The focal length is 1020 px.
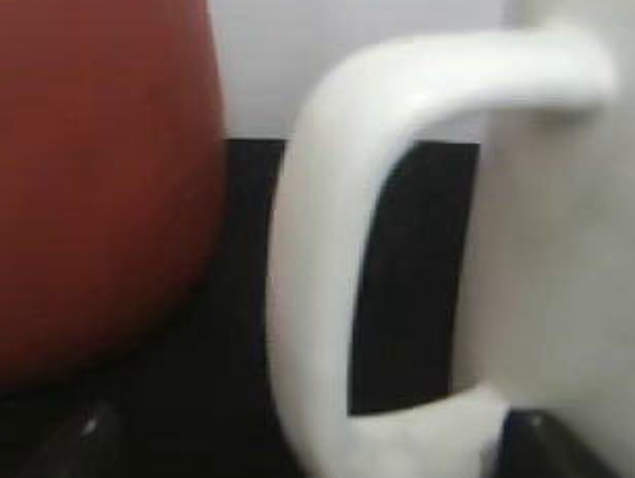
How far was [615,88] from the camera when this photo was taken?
10.2cm

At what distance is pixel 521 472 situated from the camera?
4.19 inches

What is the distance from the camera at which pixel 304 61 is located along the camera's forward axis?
11.58 inches

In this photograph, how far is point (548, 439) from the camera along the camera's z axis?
0.107 metres

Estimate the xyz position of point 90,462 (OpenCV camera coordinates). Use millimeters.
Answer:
(-23, 22, 103)

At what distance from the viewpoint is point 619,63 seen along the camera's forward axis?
102 millimetres

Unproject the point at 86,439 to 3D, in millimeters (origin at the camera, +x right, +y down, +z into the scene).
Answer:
(-24, 21, 106)

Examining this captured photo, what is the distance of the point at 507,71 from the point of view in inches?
3.93

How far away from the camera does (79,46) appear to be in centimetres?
15.4

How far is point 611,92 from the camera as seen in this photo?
4.05 inches

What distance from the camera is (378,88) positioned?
0.095m

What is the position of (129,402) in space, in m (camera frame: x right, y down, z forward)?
(-0.032, 0.028, 0.174)
